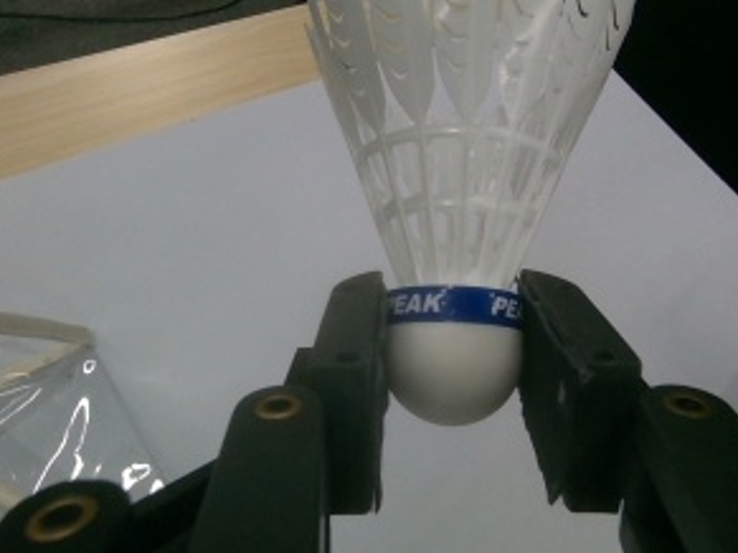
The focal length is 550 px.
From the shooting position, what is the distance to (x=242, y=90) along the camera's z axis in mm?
453

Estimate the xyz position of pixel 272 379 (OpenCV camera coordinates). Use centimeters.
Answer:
(-5.7, 6.1, 33.0)

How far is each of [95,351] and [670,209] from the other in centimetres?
45.7

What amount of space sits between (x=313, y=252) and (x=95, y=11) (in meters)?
1.26

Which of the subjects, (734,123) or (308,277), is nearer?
(308,277)

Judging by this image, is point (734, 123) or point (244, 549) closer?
point (244, 549)

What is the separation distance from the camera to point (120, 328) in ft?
1.06

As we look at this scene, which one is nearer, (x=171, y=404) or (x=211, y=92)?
(x=171, y=404)

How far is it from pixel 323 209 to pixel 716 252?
338 mm

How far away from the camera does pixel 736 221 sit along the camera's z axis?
479 mm

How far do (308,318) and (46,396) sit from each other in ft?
0.48

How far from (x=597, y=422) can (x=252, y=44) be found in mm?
478

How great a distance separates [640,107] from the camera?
0.52 metres

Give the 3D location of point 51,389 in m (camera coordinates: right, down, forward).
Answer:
(-0.169, 0.060, 0.301)

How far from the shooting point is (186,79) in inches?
17.51

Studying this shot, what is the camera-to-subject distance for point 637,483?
7.0 cm

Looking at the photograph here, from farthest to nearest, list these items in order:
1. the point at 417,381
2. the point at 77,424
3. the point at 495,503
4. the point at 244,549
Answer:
the point at 495,503, the point at 77,424, the point at 417,381, the point at 244,549

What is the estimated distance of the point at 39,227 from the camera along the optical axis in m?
0.34

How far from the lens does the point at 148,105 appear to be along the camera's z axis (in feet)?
1.40

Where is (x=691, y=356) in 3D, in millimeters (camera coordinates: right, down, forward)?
(244, 60, 401)

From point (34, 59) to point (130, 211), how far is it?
1104 millimetres

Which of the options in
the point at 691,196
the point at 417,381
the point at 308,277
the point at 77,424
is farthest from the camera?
the point at 691,196

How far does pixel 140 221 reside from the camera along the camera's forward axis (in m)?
0.36
